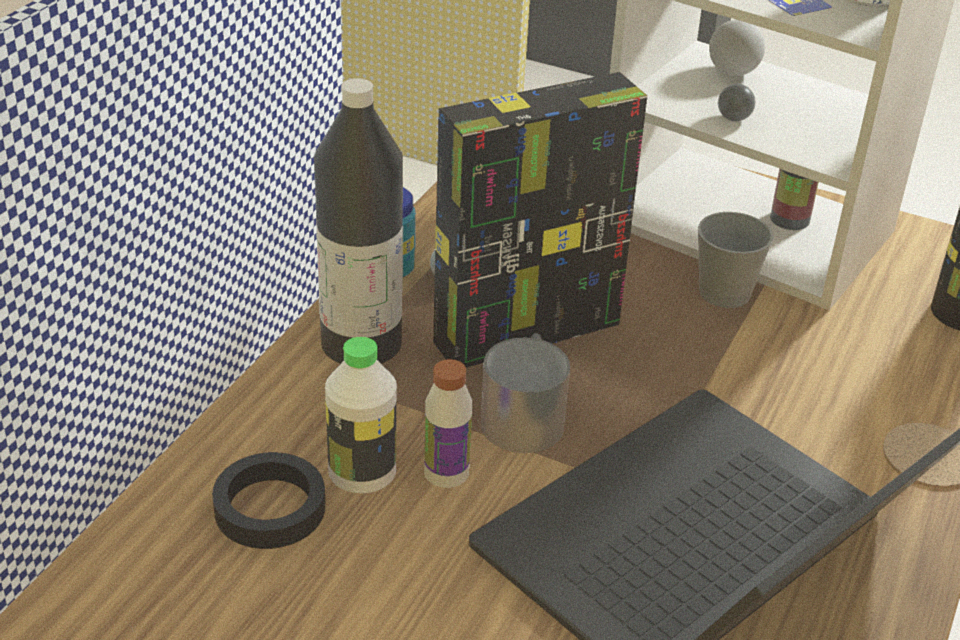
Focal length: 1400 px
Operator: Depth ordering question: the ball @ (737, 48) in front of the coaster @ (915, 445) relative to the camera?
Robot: No
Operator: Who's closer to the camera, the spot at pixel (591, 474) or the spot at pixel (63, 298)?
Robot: The spot at pixel (591, 474)
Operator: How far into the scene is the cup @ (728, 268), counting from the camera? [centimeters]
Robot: 156 centimeters
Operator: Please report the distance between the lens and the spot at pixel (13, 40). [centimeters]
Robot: 142 centimeters
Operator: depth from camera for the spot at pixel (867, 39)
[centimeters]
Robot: 143 centimeters
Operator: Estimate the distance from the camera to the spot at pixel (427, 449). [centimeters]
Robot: 133 centimeters
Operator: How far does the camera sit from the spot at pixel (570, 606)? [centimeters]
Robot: 122 centimeters
